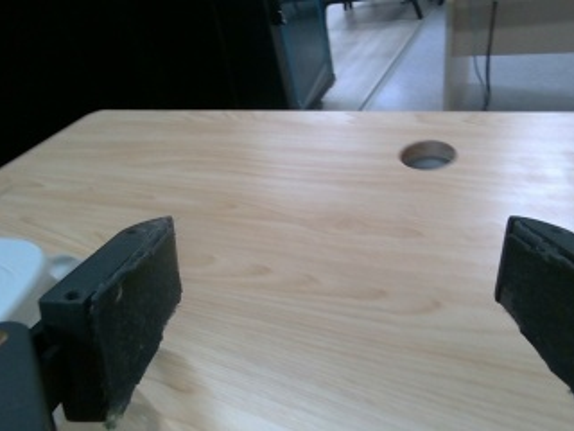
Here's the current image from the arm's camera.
Please report the distance between the lens and point [433, 239]. Answer: 26.8 cm
What's the camera's distance to point [72, 180]? Answer: 47.2 cm
I want to know how far point [463, 232] is from point [72, 180]. Answer: 43.2 cm
When you look at this photo, can you tell me which of the two, point [243, 20] or point [526, 243], is positioned farther away from the camera that took it? Answer: Point [243, 20]
Compare the depth of point [110, 381] and point [323, 291]. Which is farther? Answer: Point [323, 291]
Camera distance of point [463, 232]? Answer: 26.8 cm
